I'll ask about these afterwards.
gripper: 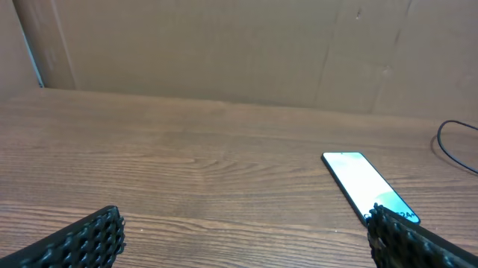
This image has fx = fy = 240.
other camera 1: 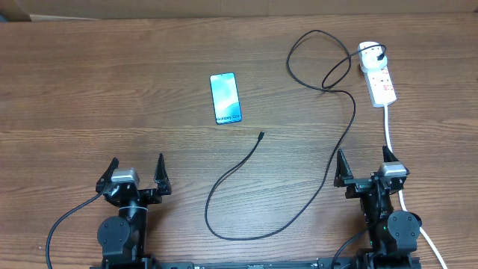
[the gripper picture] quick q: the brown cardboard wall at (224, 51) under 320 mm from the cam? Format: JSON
{"result": false}

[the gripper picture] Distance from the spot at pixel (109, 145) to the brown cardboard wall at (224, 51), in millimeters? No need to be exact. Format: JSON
{"result_mm": 318}

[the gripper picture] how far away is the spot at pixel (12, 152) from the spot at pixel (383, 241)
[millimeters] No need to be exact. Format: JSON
{"result_mm": 525}

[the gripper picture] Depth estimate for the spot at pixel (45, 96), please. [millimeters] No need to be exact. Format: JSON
{"result_mm": 589}

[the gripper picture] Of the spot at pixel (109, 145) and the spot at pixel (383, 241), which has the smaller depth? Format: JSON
{"result": "spot at pixel (383, 241)"}

